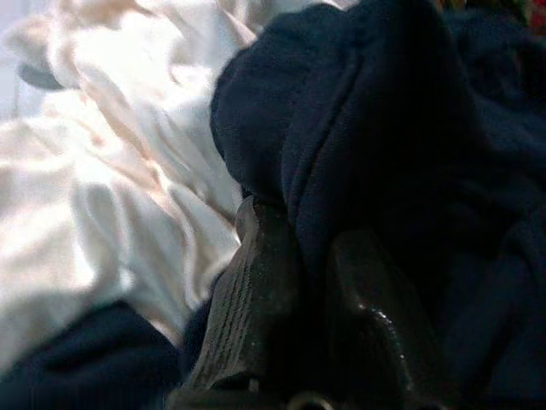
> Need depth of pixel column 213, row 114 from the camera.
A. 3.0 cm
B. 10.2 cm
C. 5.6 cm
B
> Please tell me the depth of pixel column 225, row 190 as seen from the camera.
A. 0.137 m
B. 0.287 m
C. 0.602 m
A
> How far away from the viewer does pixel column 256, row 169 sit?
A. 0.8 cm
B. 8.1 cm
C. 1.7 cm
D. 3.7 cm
B
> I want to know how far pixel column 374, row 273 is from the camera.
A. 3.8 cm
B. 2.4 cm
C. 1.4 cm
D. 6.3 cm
D
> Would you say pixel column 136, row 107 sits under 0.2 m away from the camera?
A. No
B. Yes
B
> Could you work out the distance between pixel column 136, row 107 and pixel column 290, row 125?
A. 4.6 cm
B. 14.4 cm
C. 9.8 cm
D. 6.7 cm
C
